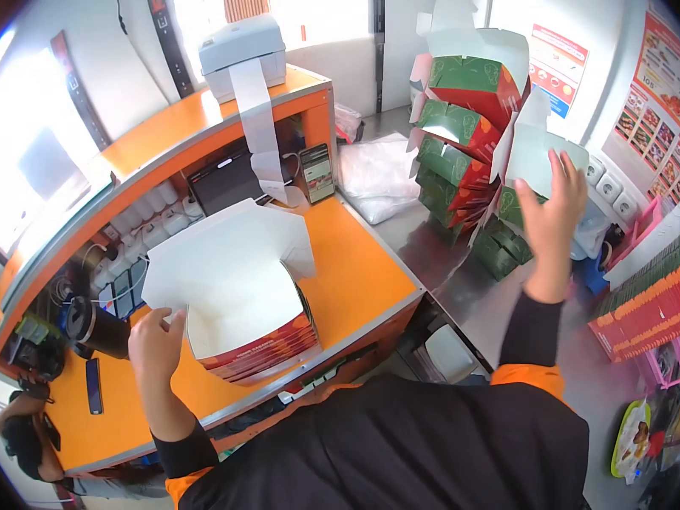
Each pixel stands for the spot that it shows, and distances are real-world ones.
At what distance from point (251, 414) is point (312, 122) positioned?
1.347 meters

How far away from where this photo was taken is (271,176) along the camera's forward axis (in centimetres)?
54.6

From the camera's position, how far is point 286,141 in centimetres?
77.0

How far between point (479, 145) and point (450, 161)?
0.071 m

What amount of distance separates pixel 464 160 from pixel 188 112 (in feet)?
2.325

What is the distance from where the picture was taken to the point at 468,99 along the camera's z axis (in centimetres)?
31.0

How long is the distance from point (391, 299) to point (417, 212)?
265mm

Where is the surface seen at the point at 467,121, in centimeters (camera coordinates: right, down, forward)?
(19.4, -20.6, 32.8)

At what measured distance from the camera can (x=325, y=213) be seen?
695 mm

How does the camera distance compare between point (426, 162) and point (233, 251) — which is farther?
point (426, 162)

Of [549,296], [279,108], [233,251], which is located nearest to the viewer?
[549,296]

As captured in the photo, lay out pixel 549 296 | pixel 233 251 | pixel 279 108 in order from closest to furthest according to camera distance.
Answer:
pixel 549 296
pixel 233 251
pixel 279 108

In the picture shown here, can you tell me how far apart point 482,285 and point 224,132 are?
0.681 metres

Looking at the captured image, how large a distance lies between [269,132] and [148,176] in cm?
25.8

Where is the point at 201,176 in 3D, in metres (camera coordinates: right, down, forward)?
(-0.359, -0.206, 0.589)

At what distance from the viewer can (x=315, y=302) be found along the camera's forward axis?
1.785ft

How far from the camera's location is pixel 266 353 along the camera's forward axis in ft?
1.140

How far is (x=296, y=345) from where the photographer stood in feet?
1.227

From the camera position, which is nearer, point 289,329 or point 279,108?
point 289,329

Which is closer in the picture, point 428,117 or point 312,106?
point 428,117

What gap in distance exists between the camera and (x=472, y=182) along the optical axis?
0.421m

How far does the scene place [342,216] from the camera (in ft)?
2.360

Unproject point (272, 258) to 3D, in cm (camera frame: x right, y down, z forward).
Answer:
(-10.5, 0.6, 40.0)
